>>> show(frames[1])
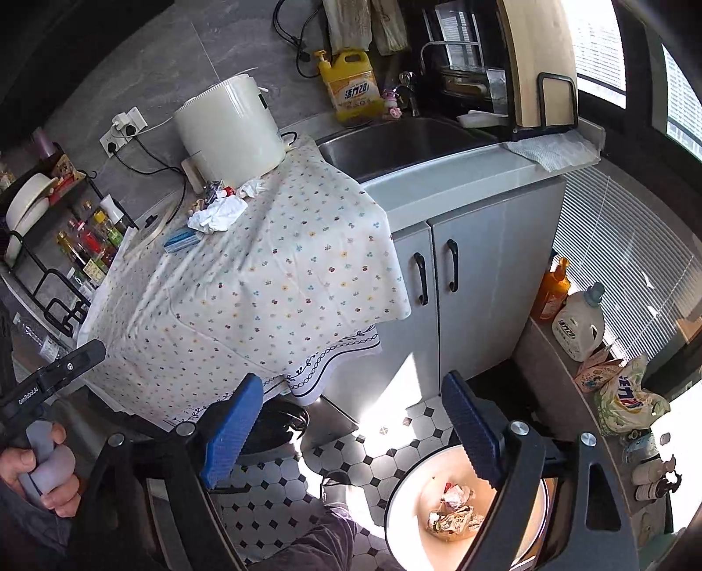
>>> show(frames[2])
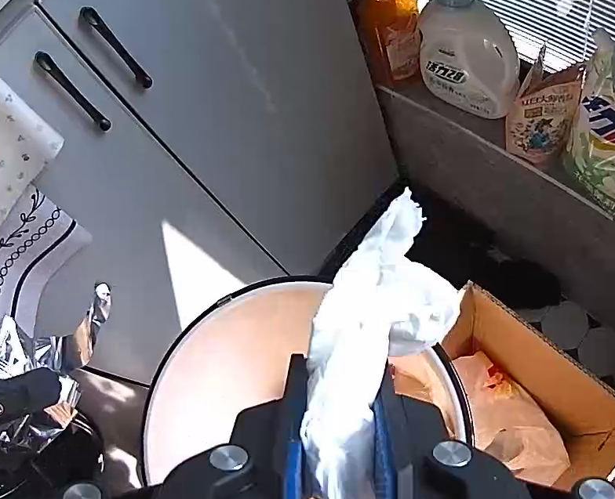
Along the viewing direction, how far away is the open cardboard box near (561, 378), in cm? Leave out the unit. 54.6
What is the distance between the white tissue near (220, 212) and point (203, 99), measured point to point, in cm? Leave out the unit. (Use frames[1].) 26.4
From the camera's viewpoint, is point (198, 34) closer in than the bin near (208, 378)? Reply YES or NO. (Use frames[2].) NO
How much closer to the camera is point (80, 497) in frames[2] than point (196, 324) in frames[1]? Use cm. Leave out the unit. 28.8
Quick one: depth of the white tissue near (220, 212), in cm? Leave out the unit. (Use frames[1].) 44.2
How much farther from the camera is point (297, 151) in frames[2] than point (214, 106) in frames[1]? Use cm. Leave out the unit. 36.1
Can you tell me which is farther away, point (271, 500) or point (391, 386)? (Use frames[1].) point (271, 500)
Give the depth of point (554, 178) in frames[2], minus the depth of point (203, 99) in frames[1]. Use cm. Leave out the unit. 26.6
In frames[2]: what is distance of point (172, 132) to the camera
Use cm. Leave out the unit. 56.2
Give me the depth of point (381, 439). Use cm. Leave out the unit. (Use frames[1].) 99.7
